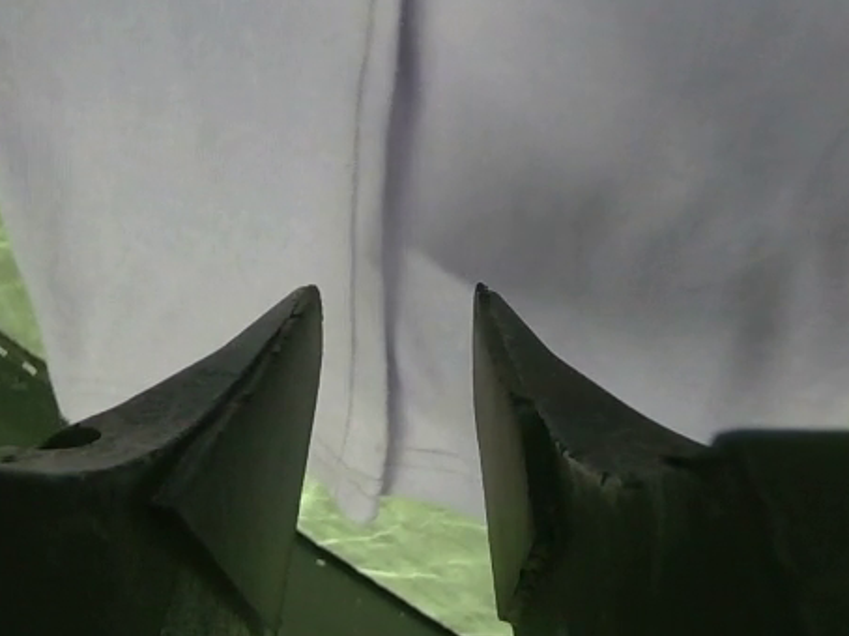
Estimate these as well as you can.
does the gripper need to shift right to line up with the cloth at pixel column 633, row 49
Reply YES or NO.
YES
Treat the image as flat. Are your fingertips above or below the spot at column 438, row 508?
above
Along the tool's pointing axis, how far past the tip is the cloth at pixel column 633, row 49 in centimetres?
4
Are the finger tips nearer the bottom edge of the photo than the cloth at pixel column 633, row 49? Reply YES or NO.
YES
